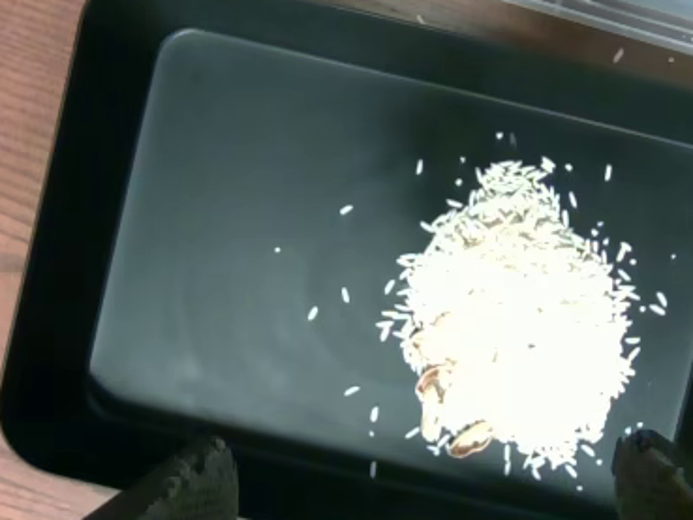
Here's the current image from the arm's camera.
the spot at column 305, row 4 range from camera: 0.223 meters
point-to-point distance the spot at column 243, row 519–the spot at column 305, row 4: 0.185 meters
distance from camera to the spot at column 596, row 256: 0.243 meters
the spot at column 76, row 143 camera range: 0.233 meters
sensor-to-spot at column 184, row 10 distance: 0.246 meters
